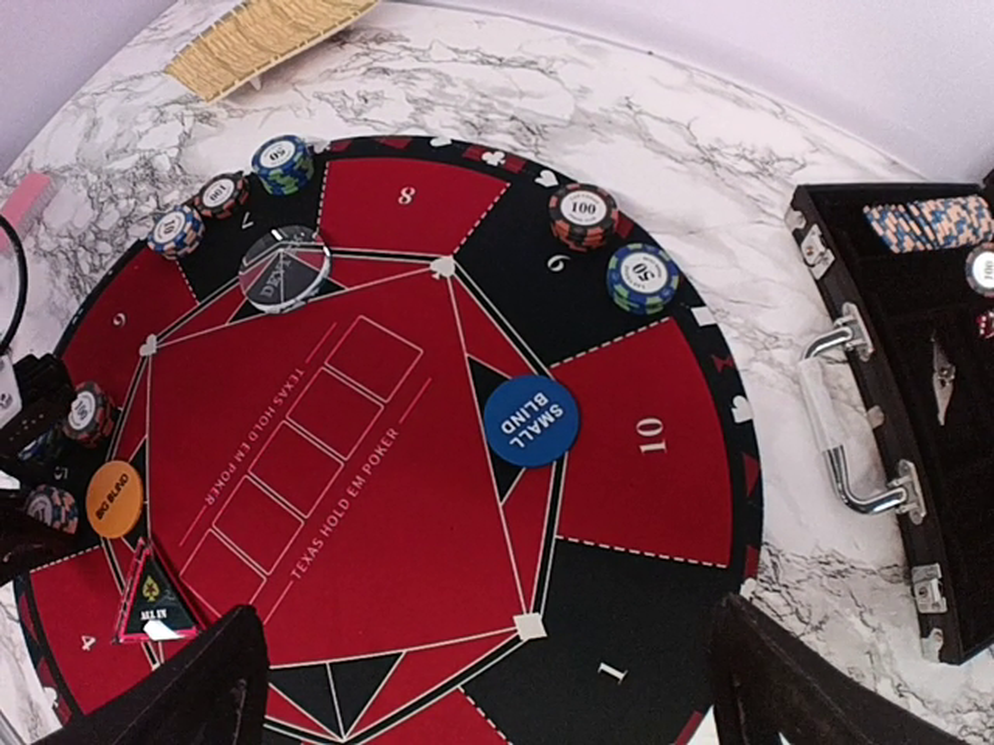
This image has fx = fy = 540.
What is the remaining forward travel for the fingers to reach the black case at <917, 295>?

7.7 inches more.

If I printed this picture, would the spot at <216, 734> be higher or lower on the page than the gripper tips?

The spot at <216, 734> is lower in the picture.

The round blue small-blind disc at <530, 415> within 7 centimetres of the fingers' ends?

no

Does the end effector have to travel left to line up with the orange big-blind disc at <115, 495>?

yes

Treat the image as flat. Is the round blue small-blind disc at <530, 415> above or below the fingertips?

In the image, the round blue small-blind disc at <530, 415> is above the fingertips.

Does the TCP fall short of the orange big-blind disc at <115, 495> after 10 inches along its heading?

no

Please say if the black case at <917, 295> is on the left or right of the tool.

Confirmed: right.

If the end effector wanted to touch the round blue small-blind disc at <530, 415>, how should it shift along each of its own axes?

Move the gripper 0.9 inches to the right, 2.0 inches down and 6.7 inches forward.

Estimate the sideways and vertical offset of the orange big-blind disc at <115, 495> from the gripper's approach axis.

The in-plane displacement from the gripper axis to the orange big-blind disc at <115, 495> amounts to 8.8 inches to the left and 3.9 inches down.

